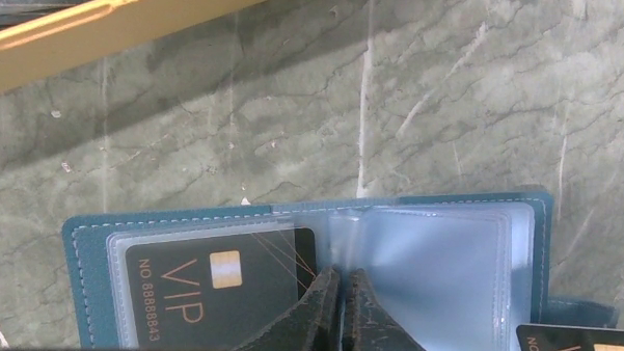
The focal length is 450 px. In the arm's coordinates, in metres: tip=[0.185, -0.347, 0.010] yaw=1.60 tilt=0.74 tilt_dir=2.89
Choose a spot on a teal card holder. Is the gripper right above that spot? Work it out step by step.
Teal card holder: at (91, 285)
Spot straight below the gripper: (342, 272)
Gap right in the picture: about -0.077 m
Gap up in the picture: about 0.002 m
Picture right, in the arm's axes = (cos(yaw), sin(yaw)) = (cos(1.60), sin(1.60)) = (-0.029, 1.000)
Picture up, in the arm's axes = (-sin(yaw), cos(yaw)) = (-1.000, -0.029)
Move = gap right * picture right + gap up * picture up = -0.077 * (-0.029, 1.000) + 0.002 * (-1.000, -0.029) = (0.000, -0.077) m
Goal = tip + move = (0.185, -0.347) + (0.000, -0.077) = (0.185, -0.424) m
Length of the move = sqrt(0.000^2 + (-0.077)^2) = 0.077 m
Lined up (within 0.02 m)? 0.077 >= 0.02, so no
